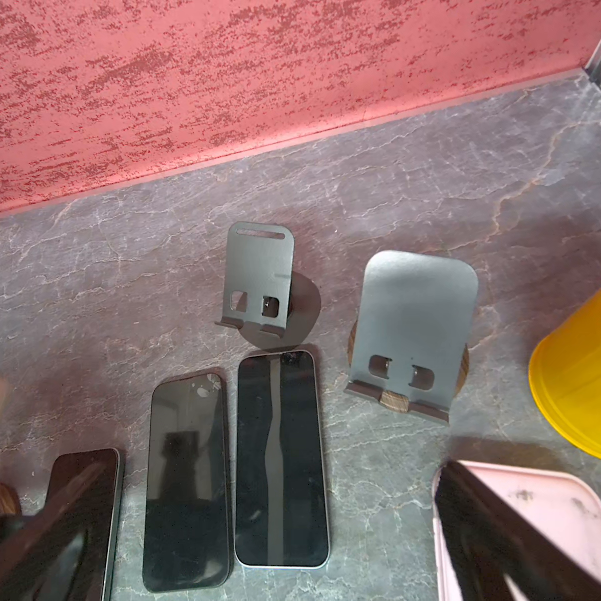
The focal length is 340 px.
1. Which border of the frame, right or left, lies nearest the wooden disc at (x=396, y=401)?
right
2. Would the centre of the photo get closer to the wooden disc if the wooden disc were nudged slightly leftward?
yes
